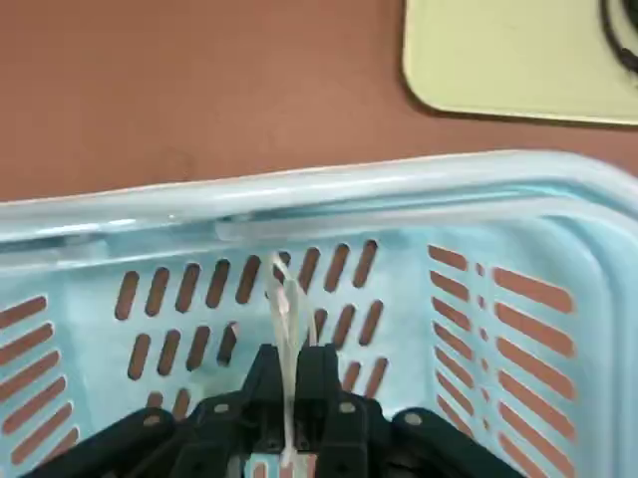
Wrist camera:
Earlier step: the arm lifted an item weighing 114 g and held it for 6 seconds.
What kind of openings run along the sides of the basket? Slanted, rounded slots
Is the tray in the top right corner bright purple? No, it's pale yellow.
Who is nearer to the camera, the surface at x=132, y=301 or the surface at x=599, y=288? The surface at x=599, y=288
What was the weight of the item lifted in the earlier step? The item weighed 114 g.
Q: distance between the blue basket seen at x=299, y=188 and the surface at x=599, y=288, in cm? About 11.1 centimeters
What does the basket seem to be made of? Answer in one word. Plastic
Give me the range from the camera to the surface at x=374, y=178. (Unit: cm) About 10.4 centimeters
how much behind the blue basket seen at x=299, y=188 is the surface at x=236, y=363
(Unit: cm) About 19.2 centimeters
